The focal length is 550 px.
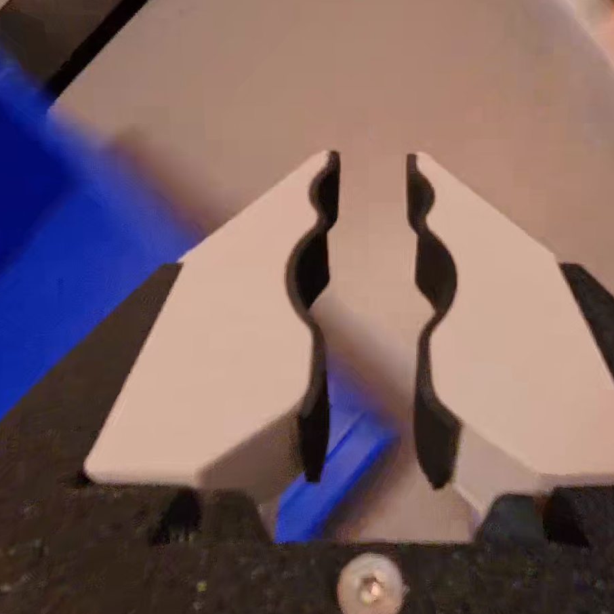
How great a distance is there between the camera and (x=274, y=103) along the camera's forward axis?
0.336 m

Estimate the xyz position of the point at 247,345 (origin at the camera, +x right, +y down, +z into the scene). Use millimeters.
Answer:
(-8, 5, 84)

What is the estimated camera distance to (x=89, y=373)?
83mm

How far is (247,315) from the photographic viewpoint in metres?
0.089

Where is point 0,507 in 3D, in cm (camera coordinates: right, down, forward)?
(-3.3, 2.1, 6.9)

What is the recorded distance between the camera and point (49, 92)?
16.45 inches

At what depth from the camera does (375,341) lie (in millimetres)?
297

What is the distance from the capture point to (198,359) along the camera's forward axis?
0.083 meters

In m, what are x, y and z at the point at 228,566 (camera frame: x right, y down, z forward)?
(-0.007, 0.024, 0.058)

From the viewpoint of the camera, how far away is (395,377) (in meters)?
0.292

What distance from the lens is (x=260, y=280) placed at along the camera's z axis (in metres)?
0.095

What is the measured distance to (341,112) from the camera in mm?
317
